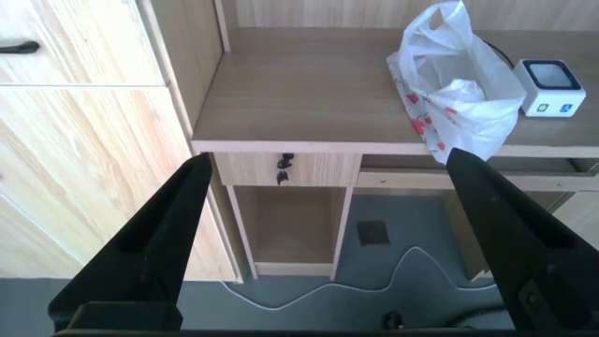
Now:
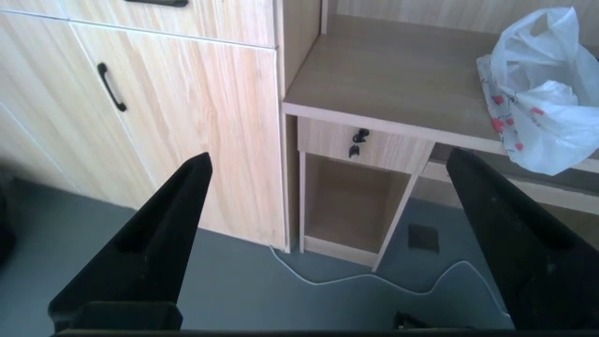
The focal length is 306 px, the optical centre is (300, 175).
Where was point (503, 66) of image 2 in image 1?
[411, 65]
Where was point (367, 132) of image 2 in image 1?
[291, 155]
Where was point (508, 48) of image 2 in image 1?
[413, 43]
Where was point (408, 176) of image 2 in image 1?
[344, 189]
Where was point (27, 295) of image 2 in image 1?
out of view
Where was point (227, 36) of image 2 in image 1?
[104, 79]
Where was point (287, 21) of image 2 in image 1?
[174, 52]
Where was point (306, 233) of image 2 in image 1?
[255, 260]
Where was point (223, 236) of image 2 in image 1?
hidden
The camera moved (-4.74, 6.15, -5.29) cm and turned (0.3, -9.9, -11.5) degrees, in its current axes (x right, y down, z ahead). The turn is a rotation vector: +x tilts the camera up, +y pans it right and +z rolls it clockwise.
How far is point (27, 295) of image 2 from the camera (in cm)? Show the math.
In image 1: out of view, so can't triangulate
Estimated depth ≈ 104.7 cm
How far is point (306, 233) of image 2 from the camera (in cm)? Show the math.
In image 1: (255, 260)
Lens distortion: small
With the camera's turn undone = (255, 260) rotated by (-0.3, 9.9, 11.5) degrees = (292, 255)
Shift in y = 255 − 233 = 22 px
Pixels from centre = 255 − 175 = 80 px
Depth = (focal length × move down − pixels from centre × move ahead) ÷ shift = (306 × 6.15 − 80 × (-5.29)) ÷ 22 = (1881.9 − (-423.2)) ÷ 22 = 2305.1 ÷ 22 = 104.8 cm
